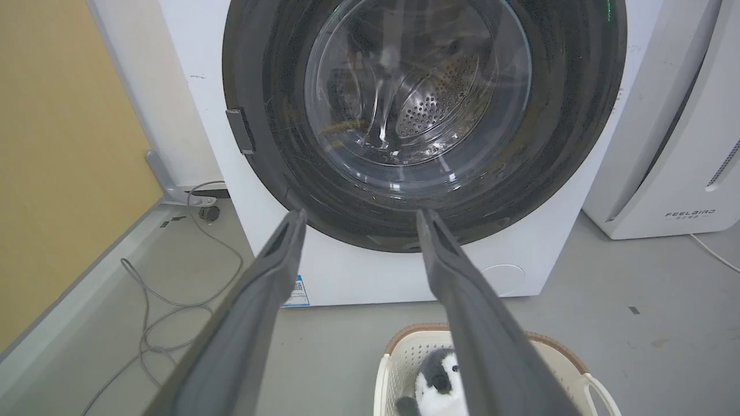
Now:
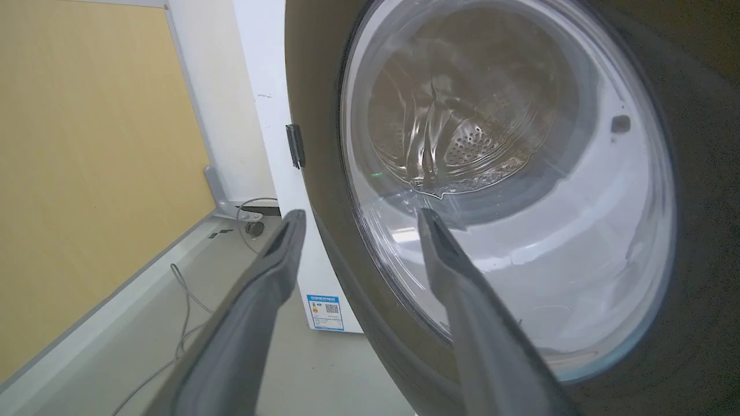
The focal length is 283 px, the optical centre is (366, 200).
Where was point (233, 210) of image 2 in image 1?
[183, 196]
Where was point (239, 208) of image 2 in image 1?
[190, 193]
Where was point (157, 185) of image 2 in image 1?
[93, 176]
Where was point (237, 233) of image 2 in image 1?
[190, 220]
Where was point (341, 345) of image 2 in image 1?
[308, 318]
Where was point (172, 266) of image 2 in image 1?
[123, 260]
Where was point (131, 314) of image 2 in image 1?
[85, 314]
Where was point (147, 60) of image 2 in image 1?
[62, 37]
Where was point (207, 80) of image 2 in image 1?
[135, 56]
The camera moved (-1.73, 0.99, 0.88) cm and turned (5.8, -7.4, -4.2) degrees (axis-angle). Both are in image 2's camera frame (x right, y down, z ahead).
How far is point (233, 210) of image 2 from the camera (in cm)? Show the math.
Match in image 1: (183, 196)
Lens distortion: small
With the camera's turn undone = (183, 196) rotated by (-5.8, 7.4, 4.2) degrees = (231, 213)
Shift in y = 213 - 210 = 3 px, too small to triangulate
Estimated depth ~ 111.1 cm
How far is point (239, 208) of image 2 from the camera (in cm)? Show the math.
Match in image 1: (190, 193)
Lens distortion: small
With the camera's turn undone = (190, 193) rotated by (-5.8, 7.4, 4.2) degrees = (237, 210)
Shift in x = 237 - 239 = -2 px, too small to triangulate
Estimated depth ~ 112.2 cm
